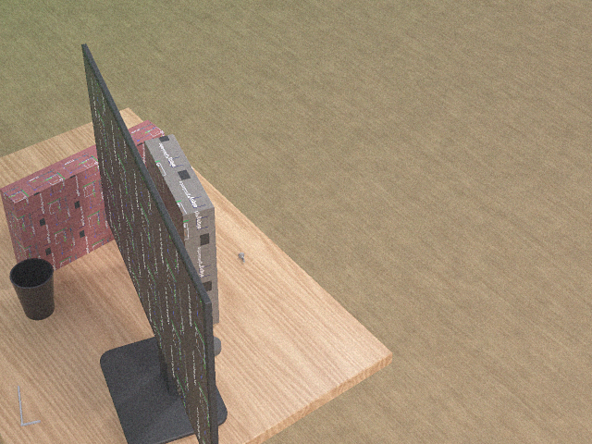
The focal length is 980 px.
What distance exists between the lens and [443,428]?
2.620 m

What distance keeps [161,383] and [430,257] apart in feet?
5.232

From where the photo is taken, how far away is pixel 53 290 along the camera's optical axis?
1754mm

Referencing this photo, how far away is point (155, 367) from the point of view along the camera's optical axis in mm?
1685

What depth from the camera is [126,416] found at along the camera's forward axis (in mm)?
1608

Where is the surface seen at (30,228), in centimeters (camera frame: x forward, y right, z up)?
(176.5, -47.6, -1.1)

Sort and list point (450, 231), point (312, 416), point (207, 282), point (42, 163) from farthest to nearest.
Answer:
point (450, 231) > point (312, 416) > point (42, 163) > point (207, 282)

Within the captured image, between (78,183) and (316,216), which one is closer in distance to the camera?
(78,183)

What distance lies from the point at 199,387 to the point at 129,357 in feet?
1.433

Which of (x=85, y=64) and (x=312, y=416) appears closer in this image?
(x=85, y=64)

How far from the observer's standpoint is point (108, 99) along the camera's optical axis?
55.77 inches

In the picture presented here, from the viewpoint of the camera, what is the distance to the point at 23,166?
2096mm

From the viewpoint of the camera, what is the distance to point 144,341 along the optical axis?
1.727 metres

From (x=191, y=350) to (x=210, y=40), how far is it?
9.513ft

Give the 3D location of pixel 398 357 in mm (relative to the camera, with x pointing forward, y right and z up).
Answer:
(2799, 291, -386)

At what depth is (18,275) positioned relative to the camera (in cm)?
175.3

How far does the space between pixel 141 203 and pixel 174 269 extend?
15.6cm
